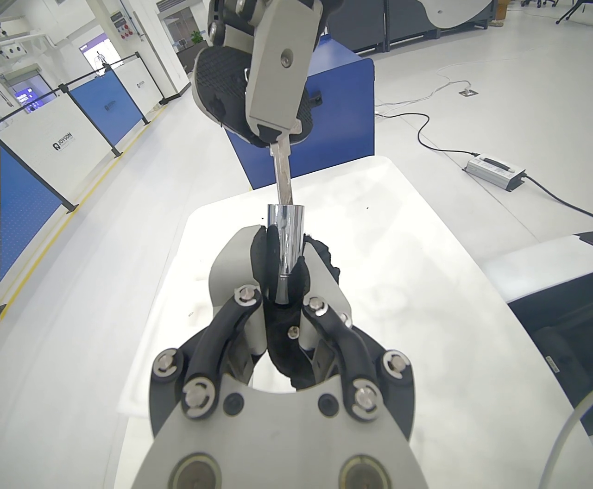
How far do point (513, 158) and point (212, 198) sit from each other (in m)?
2.11

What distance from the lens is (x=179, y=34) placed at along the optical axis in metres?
4.71

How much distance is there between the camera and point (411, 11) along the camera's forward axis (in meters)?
2.88

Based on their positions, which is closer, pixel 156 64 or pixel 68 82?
pixel 68 82

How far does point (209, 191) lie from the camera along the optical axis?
6.493 ft

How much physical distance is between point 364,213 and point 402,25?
173.58 inches

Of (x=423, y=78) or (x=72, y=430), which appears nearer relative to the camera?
(x=72, y=430)

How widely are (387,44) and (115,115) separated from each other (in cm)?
464.1

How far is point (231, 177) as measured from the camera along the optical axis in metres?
2.02

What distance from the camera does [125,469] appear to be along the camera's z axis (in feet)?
0.94

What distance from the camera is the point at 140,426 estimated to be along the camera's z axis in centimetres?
32.3

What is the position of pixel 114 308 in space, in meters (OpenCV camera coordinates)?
(-1.112, 0.395, 1.408)

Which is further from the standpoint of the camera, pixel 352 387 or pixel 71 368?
pixel 71 368

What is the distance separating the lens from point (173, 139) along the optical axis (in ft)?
10.79

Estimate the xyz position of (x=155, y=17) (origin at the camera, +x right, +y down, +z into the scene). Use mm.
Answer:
(-2657, -4797, 4158)

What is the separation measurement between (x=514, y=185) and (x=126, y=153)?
483.4cm

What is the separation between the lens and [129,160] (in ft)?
10.80

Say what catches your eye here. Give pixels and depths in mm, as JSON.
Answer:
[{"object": "blue cabinet", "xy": [334, 116], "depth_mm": 588}, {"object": "key blade", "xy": [281, 176], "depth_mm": 114}]
